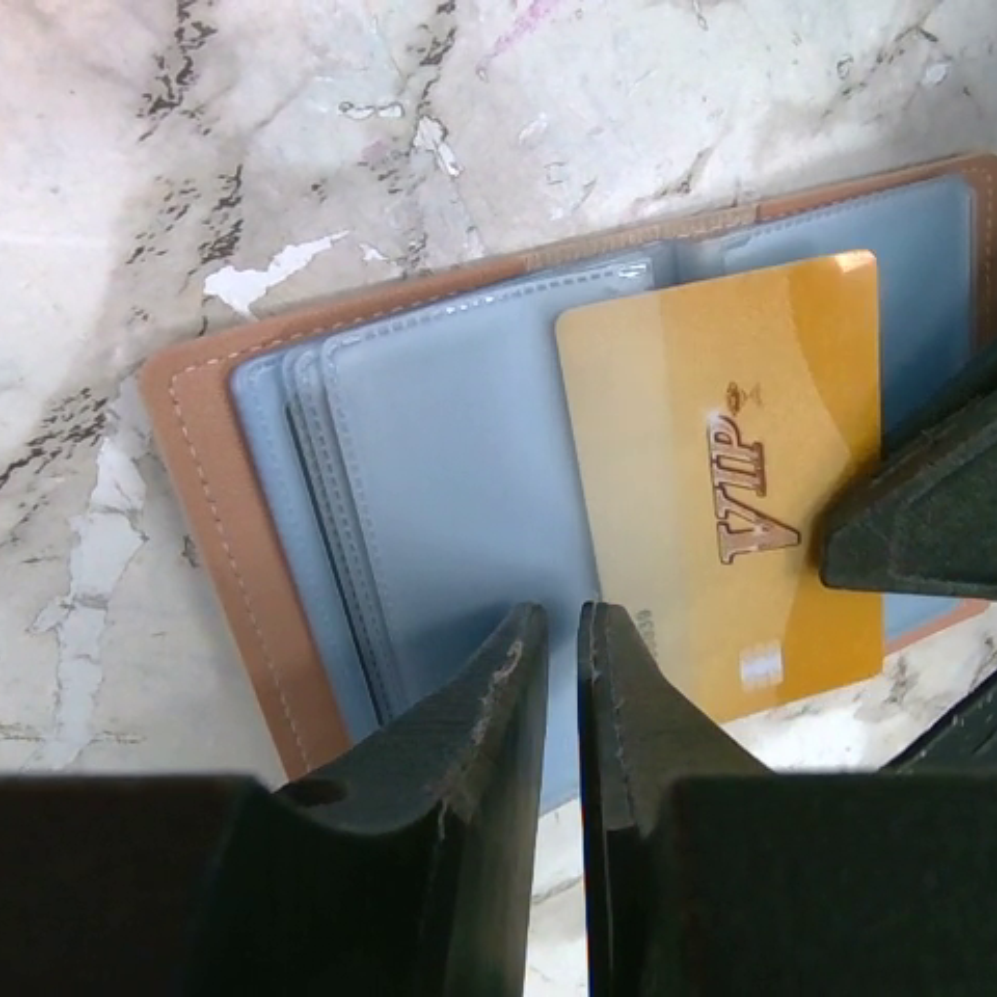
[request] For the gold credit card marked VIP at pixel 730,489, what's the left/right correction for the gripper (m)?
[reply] Right 0.028 meters.
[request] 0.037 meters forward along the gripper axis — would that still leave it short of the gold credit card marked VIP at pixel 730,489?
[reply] No.
